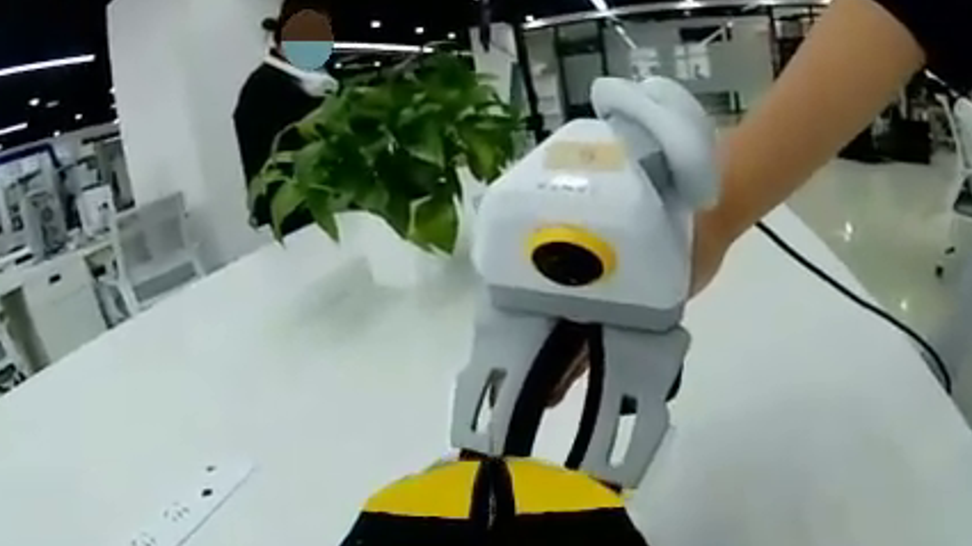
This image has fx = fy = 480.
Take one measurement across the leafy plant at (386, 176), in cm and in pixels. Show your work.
True size ≈ 30.6 cm
Endpoints: (321, 226), (495, 93)
Apparent size = sqrt((495 - 321)^2 + (226 - 93)^2) = 219 px
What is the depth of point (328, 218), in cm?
63.5
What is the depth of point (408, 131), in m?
0.571
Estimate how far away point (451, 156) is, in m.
0.610
